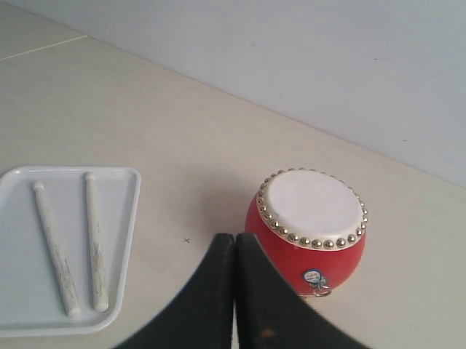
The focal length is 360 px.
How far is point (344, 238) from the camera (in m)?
0.363
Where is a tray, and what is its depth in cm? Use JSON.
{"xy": [31, 303], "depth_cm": 38.4}
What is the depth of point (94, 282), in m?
0.409
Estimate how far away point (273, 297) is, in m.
0.078
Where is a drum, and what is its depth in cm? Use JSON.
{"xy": [306, 217], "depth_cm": 37.5}
